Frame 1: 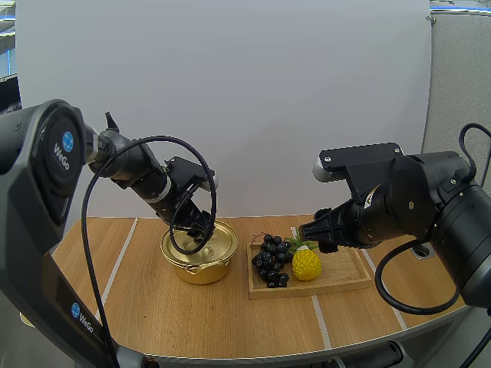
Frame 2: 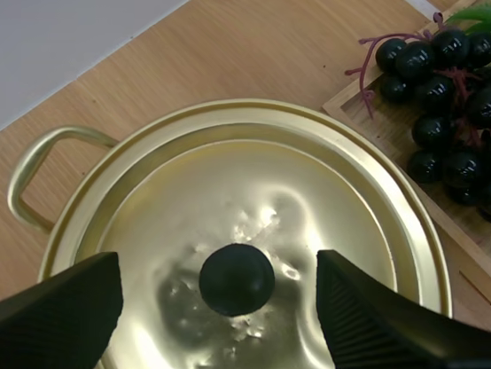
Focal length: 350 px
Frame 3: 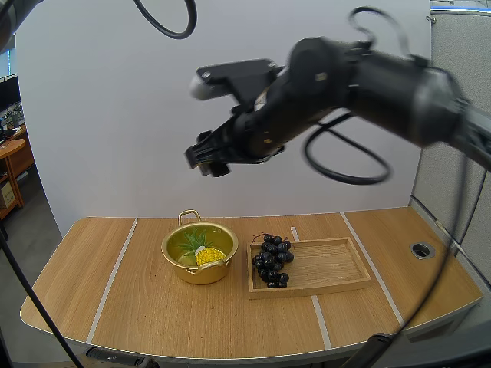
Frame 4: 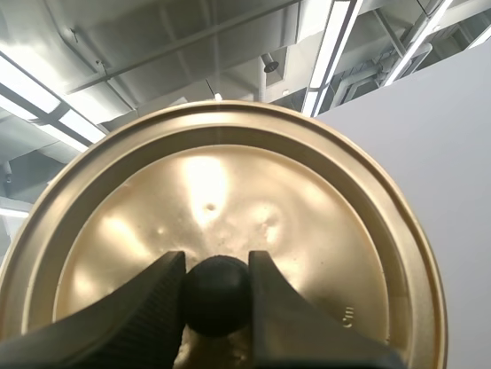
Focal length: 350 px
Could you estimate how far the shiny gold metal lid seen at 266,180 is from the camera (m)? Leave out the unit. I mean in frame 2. 0.158
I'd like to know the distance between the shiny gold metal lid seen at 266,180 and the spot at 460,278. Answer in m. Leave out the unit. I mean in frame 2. 0.144
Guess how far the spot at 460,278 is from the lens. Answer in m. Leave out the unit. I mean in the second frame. 0.206
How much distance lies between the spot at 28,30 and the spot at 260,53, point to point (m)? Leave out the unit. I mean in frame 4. 1.173
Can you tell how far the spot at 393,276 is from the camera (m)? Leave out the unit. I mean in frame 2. 0.144
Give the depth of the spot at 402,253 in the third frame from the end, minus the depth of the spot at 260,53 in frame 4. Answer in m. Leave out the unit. -1.904
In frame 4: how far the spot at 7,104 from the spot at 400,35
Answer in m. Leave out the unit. 2.548
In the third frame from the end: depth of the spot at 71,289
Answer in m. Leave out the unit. 0.087
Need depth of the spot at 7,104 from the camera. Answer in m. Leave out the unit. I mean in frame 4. 1.054
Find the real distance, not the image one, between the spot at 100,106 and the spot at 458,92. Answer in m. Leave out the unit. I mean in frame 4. 2.039
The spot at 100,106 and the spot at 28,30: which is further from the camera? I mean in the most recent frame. spot at 100,106
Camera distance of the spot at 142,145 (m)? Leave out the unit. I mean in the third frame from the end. 0.162
